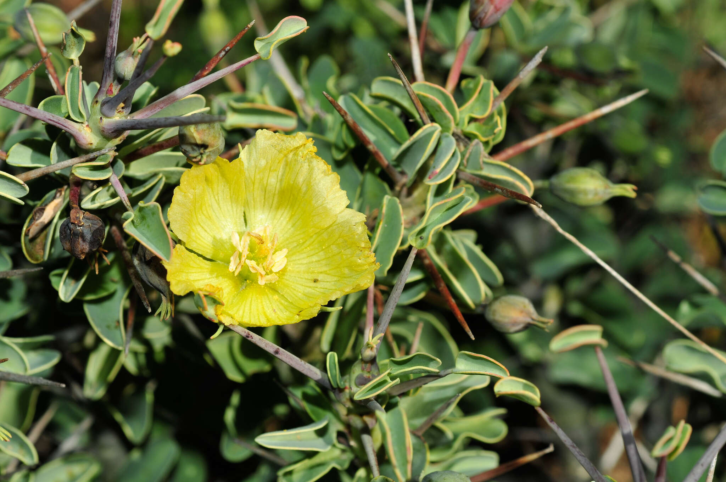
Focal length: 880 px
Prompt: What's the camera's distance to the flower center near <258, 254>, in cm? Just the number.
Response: 17.7

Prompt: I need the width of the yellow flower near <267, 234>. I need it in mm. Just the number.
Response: 40

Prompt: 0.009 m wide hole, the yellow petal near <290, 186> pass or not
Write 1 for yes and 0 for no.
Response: 0

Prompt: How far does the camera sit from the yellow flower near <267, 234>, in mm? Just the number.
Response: 175

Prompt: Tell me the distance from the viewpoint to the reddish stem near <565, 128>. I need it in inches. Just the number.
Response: 7.1

